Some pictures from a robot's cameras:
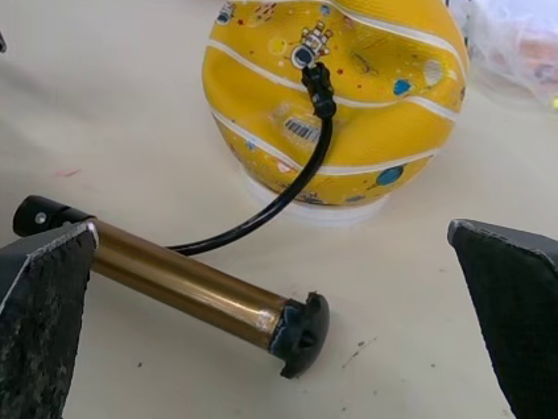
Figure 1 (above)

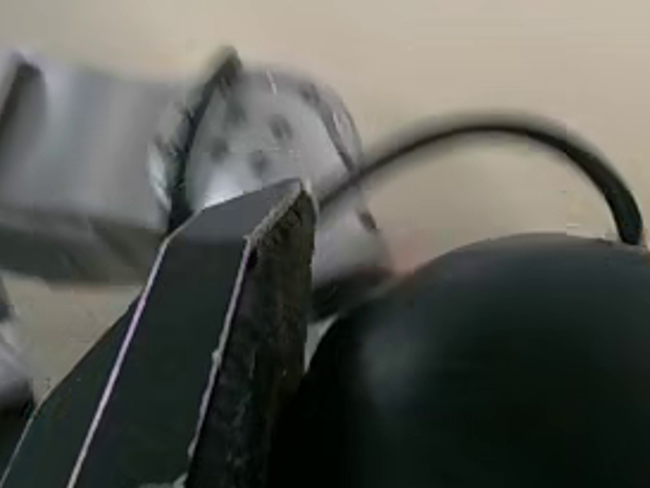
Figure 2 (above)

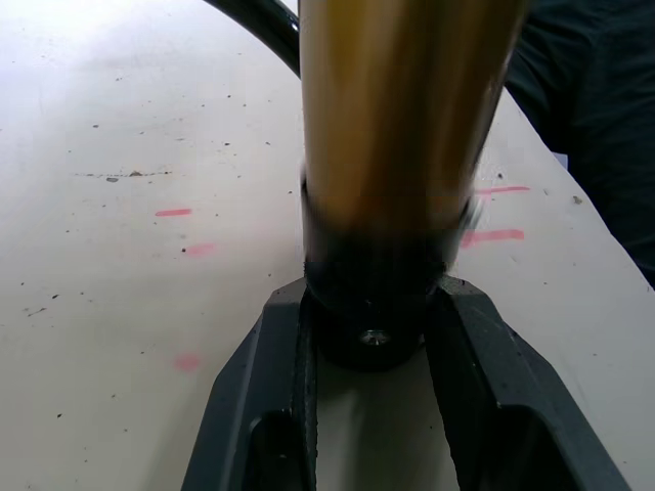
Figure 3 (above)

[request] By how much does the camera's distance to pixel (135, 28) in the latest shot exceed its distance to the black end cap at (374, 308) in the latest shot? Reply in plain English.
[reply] It's 14.0 cm farther away.
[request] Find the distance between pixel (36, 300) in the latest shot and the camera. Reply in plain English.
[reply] Approximately 10.7 cm.
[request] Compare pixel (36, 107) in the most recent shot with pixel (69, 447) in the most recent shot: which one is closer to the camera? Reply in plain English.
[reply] Pixel (69, 447) in the most recent shot is closer to the camera.
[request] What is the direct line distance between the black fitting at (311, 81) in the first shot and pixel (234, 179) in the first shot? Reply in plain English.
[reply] Around 10.6 cm.
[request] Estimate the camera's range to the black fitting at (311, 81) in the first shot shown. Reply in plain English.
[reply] Estimated at 34.0 cm.
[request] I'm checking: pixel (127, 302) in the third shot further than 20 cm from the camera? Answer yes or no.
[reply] no
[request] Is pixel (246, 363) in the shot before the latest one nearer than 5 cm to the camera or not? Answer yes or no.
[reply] no
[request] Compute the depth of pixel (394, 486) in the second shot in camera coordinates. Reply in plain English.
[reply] I'd say 7.1 cm.
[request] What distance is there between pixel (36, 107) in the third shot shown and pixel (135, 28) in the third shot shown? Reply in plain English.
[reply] About 7.6 cm apart.
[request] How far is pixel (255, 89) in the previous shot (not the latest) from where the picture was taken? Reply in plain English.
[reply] Estimated at 26.5 cm.
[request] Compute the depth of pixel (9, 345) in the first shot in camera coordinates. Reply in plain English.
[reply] Approximately 6.4 cm.
